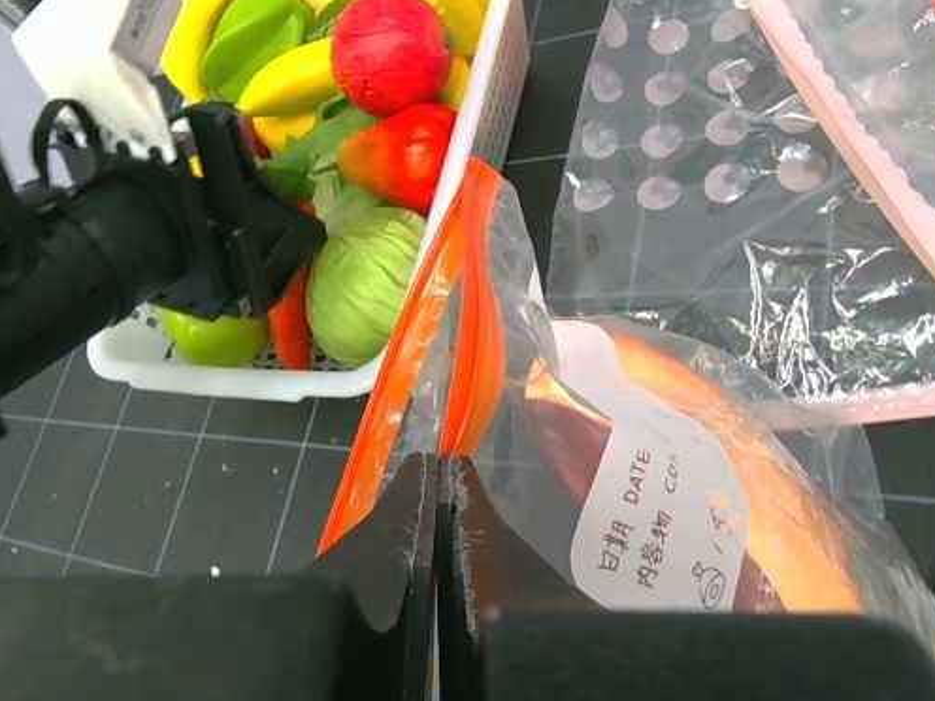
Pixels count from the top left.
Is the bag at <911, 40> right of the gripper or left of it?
Right, judging by the image.
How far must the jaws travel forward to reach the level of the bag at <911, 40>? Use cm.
The bag at <911, 40> is 29.7 cm ahead.
